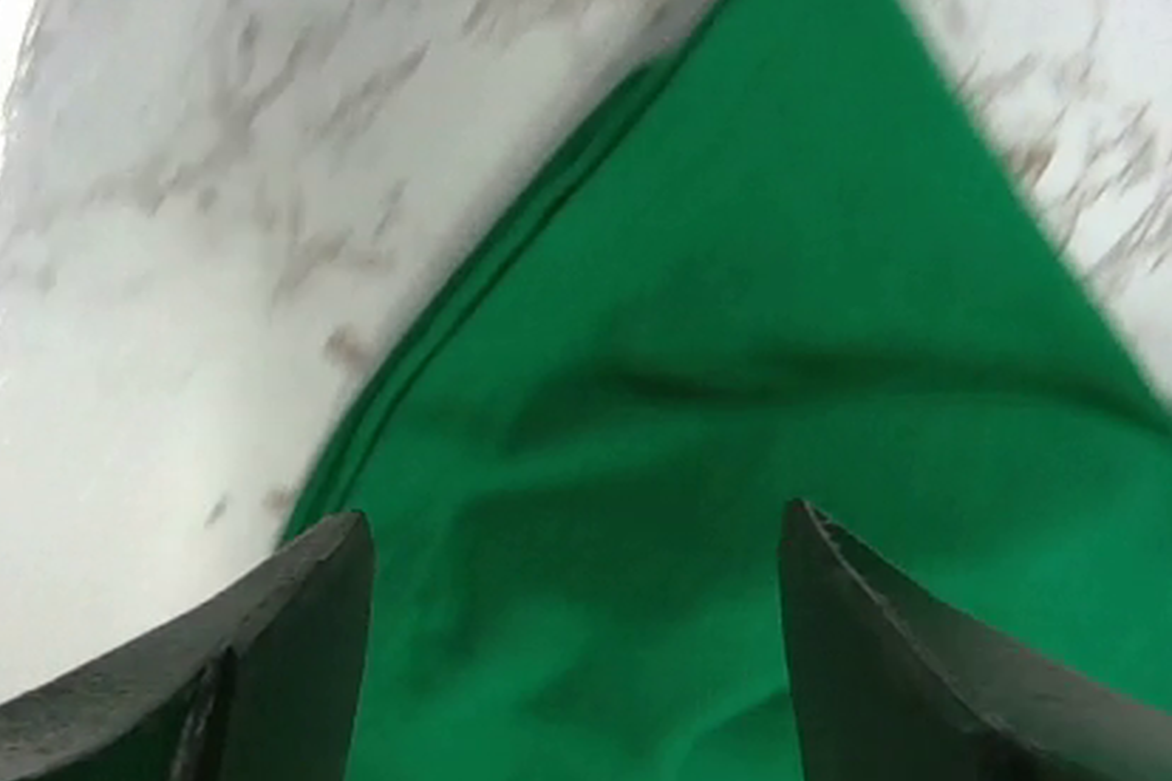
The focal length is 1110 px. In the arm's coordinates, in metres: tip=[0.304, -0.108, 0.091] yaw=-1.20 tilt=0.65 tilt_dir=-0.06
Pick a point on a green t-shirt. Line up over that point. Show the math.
Green t-shirt: at (794, 343)
Where the gripper would land: (453, 389)
Gap right in the picture ≈ 0.071 m
Gap up in the picture ≈ 0.006 m
Picture right, in the arm's axes = (cos(yaw), sin(yaw)) = (cos(-1.20), sin(-1.20)) = (0.362, -0.932)
Picture up, in the arm's axes = (-sin(yaw), cos(yaw)) = (0.932, 0.362)
Move = gap right · picture right + gap up · picture up = 0.071 · (0.362, -0.932) + 0.006 · (0.932, 0.362) = (0.031, -0.064) m
Target = tip + move = (0.304, -0.108) + (0.031, -0.064) = (0.335, -0.172) m
Length of the move = √(0.031² + (-0.064)²) = 0.071 m
Lined up already (within 0.02 m)? 0.071 ≥ 0.02, so no
